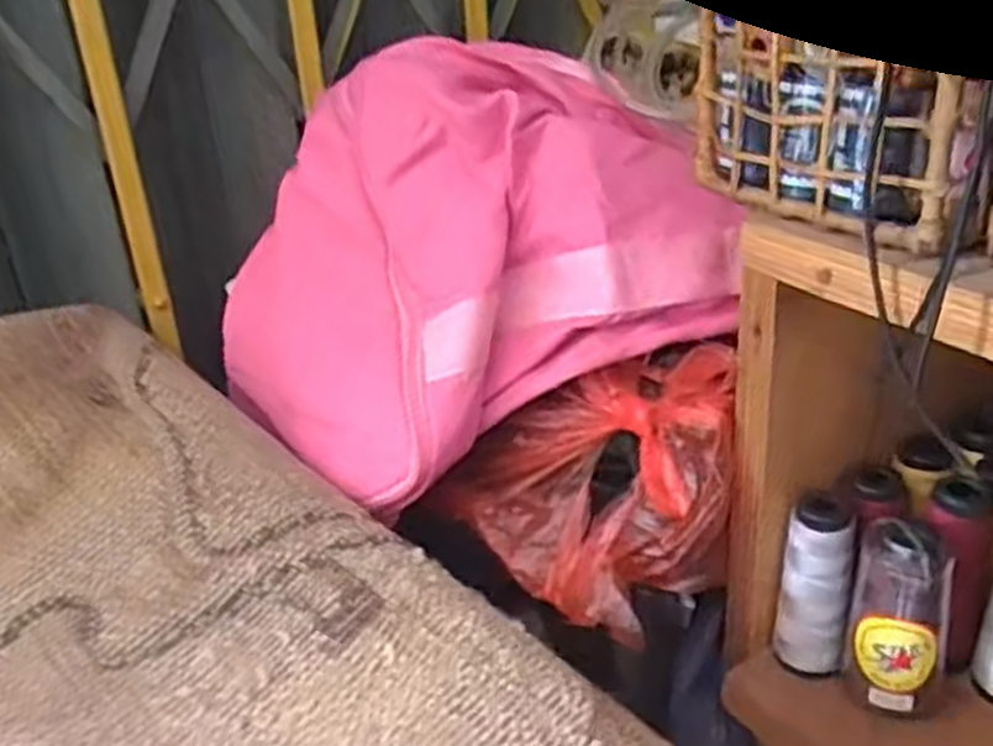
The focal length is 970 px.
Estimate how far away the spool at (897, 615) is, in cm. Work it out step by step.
Edge pixels: (912, 518), (891, 714)
Actual size ≈ 10.7 cm
Size in pixels = sqrt((912 - 891)^2 + (714 - 518)^2) = 197 px
Distance = focal length * actual size / size in pixels = 970 * 10.7 / 197 = 52.7 cm
